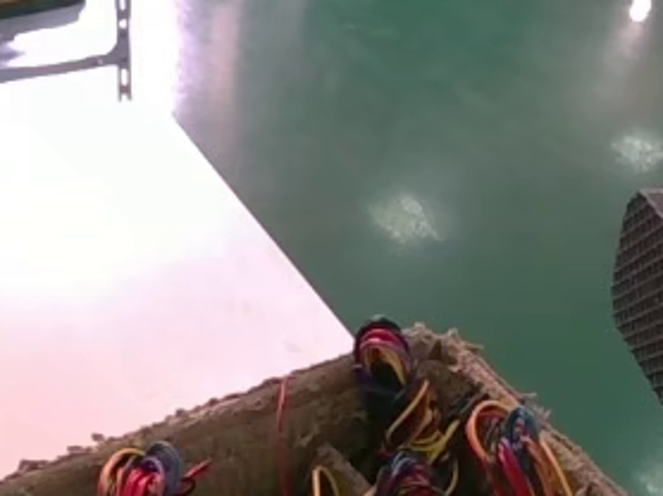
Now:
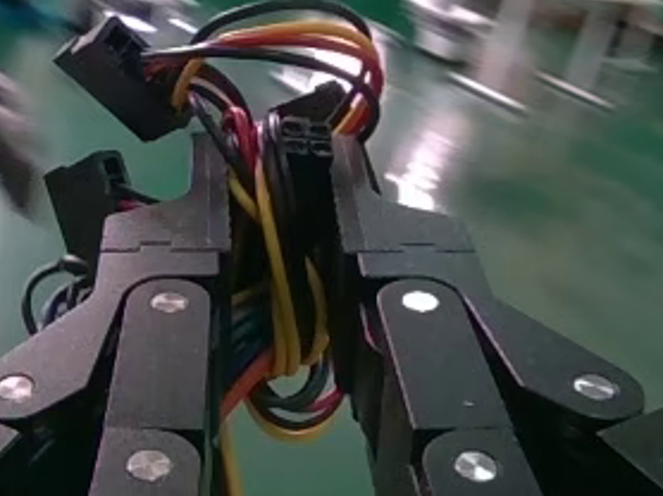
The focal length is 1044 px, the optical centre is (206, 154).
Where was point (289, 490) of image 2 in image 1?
[578, 271]
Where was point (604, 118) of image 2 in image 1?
out of view
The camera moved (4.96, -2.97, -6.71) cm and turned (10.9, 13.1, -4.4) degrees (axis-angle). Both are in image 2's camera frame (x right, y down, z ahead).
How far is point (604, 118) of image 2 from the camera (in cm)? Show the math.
In image 1: out of view, so can't triangulate
Depth ≈ 569.9 cm
